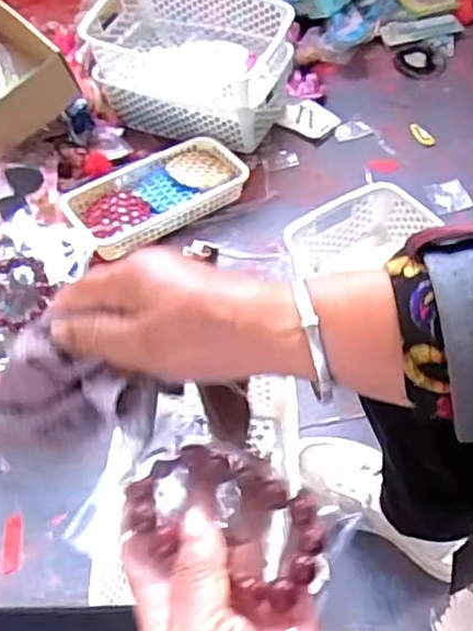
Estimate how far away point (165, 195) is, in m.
1.05
